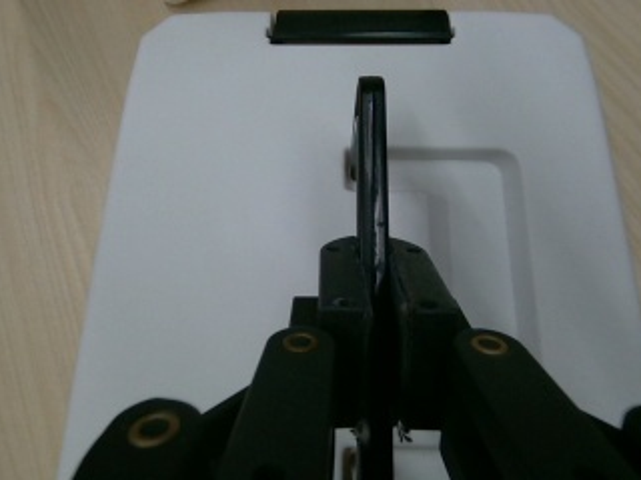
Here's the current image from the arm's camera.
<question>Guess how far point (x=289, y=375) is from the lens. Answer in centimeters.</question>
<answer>6.4</answer>
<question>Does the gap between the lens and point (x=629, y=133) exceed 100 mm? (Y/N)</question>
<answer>Y</answer>
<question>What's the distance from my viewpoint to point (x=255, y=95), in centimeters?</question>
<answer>17.2</answer>
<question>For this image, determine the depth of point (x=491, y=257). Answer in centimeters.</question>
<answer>15.3</answer>
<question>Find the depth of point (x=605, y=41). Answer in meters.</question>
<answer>0.192</answer>
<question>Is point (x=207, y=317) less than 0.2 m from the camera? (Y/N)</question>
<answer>Y</answer>
